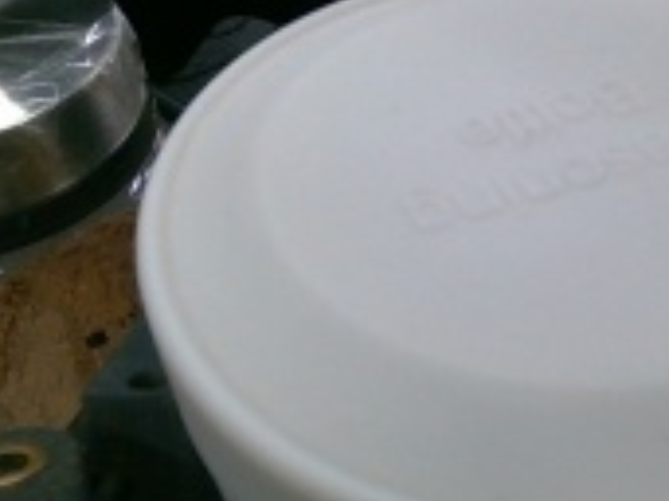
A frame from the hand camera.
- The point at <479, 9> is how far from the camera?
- approx. 9.1cm
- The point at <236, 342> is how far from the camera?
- approx. 6.7cm
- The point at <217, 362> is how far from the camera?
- approx. 6.6cm
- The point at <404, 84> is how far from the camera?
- approx. 8.4cm
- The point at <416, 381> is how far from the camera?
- approx. 6.2cm
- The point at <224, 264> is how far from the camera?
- approx. 7.2cm
